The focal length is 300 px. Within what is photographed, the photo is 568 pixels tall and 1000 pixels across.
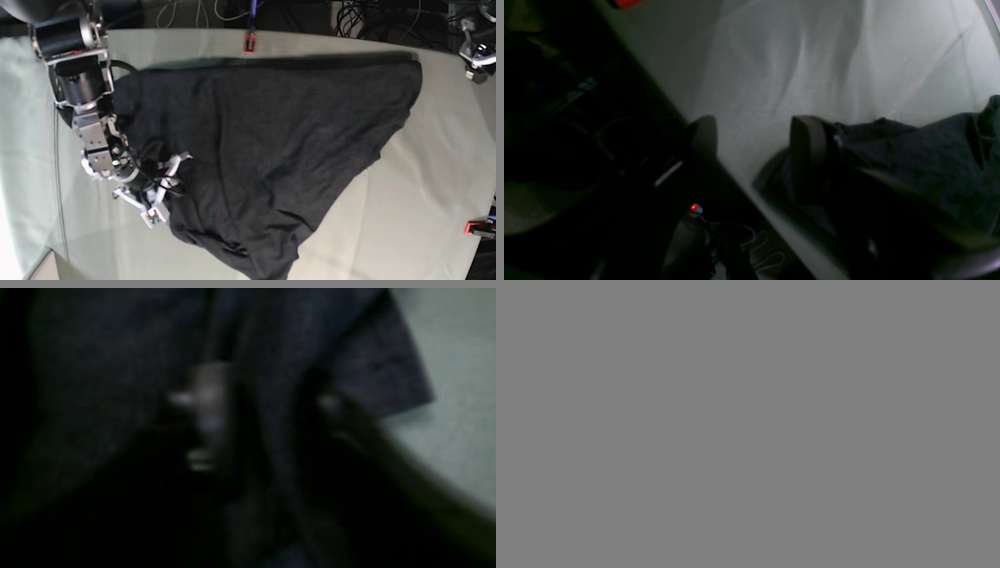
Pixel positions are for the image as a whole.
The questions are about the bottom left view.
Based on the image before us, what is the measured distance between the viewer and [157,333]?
11.6 centimetres

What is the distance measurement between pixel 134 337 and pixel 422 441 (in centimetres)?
12.3

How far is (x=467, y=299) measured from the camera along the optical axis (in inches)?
4.65

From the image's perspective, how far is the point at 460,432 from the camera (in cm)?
11.8

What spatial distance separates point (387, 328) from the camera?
0.363ft

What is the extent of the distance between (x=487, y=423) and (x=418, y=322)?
51mm

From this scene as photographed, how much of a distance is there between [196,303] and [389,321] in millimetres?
76

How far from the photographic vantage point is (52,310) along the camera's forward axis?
0.392 feet

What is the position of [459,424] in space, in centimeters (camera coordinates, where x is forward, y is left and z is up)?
(11.8, -8.8, 0.1)

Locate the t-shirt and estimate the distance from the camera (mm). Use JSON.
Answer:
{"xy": [110, 323], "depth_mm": 117}

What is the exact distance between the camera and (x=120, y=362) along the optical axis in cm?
11.7

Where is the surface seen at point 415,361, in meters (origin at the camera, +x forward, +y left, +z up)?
(0.110, -0.065, 0.026)

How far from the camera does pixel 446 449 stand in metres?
0.118

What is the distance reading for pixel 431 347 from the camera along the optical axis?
0.391 ft

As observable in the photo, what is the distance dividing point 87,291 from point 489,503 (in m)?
0.184
